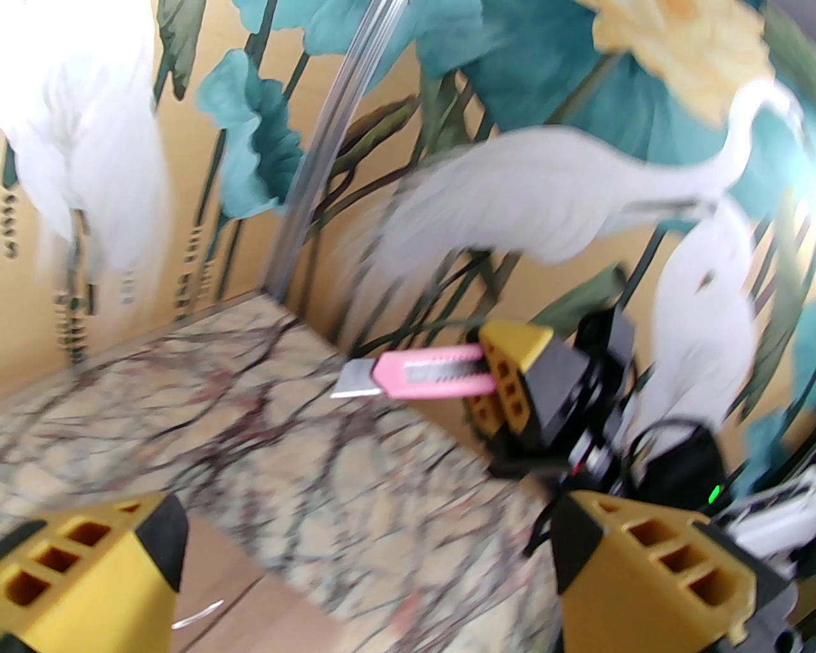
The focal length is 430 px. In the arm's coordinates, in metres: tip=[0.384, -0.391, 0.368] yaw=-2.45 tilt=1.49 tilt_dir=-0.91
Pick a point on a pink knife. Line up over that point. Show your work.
Pink knife: pixel (421, 375)
Where the gripper would land: (235, 641)
Gap right in the image ≈ 0.056 m
Gap up in the image ≈ 0.116 m
Image right, in the arm's axes = (cos(yaw), sin(yaw)) = (cos(-2.45), sin(-2.45)) = (-0.770, -0.638)
Image up, in the arm's axes = (-sin(yaw), cos(yaw)) = (0.638, -0.770)
Move = gap right × image right + gap up × image up = 0.056 × (-0.770, -0.638) + 0.116 × (0.638, -0.770) = (0.031, -0.125) m
New position = tip + move = (0.384, -0.391) + (0.031, -0.125) = (0.415, -0.516) m
Length of the move = √(0.031² + (-0.125)²) = 0.129 m
Lined up before moving (within 0.02 m)? 0.129 ≥ 0.02, so no
